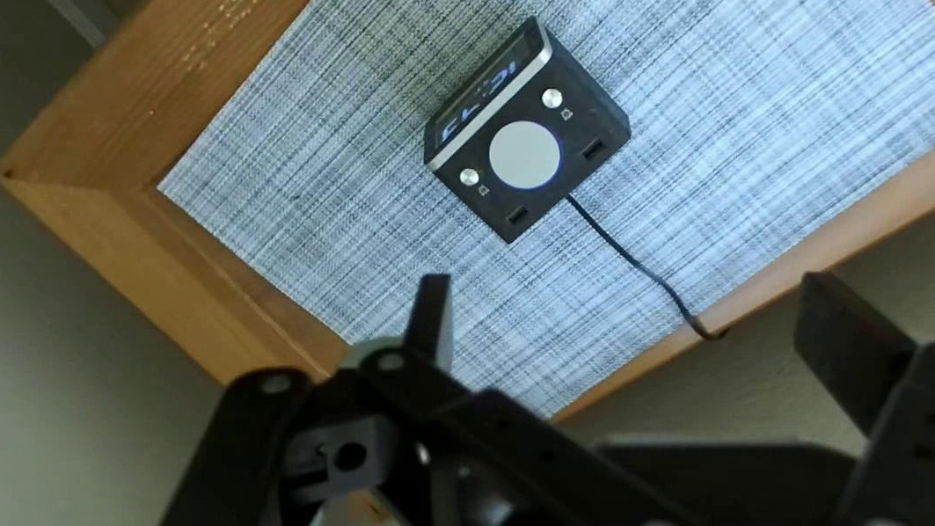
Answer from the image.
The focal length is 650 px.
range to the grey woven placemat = 43.0 centimetres
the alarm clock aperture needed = 10.0 centimetres
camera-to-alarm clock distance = 35.6 centimetres
